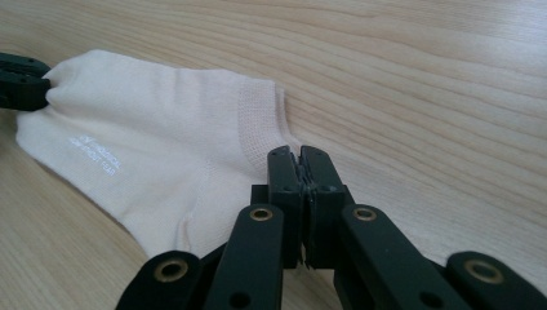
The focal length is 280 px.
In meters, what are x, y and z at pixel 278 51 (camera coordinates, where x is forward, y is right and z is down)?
(0.162, 0.003, -0.060)

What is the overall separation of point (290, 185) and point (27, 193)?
0.526ft

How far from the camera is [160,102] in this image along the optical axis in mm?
140

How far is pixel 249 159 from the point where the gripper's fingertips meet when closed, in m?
0.021

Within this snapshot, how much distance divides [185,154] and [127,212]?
0.032 metres

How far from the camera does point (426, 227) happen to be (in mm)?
100

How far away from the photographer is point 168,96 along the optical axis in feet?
0.470

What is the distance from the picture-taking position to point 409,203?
106 millimetres

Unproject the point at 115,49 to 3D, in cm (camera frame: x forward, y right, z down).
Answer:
(20.3, -11.5, -7.6)

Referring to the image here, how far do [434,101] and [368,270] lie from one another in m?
0.098

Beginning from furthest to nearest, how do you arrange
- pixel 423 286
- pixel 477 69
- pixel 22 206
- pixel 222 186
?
pixel 22 206
pixel 477 69
pixel 222 186
pixel 423 286

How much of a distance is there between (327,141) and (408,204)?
42 millimetres

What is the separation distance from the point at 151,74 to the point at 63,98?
0.055m

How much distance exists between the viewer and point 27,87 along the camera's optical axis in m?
0.163

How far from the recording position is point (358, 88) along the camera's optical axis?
0.449 feet

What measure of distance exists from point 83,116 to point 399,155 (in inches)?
6.84

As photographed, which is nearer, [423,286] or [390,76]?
[423,286]

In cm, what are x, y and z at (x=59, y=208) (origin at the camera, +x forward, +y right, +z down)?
(14.4, -11.0, 2.8)

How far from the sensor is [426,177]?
0.109 m

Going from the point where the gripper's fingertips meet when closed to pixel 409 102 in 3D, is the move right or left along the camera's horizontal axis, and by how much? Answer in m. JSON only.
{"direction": "right", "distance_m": 0.053}

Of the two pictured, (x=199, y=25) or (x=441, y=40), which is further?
(x=199, y=25)

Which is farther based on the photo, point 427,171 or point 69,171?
point 69,171

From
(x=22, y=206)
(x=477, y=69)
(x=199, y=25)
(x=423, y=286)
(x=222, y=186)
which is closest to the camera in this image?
(x=423, y=286)

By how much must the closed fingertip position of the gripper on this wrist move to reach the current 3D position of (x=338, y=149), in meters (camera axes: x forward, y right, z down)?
(0.011, 0.020, -0.009)

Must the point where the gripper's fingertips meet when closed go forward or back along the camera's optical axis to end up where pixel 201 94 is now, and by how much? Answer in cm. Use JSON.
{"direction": "forward", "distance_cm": 2.4}

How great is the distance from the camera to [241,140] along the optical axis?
108mm

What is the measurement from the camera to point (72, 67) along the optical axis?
0.177 meters
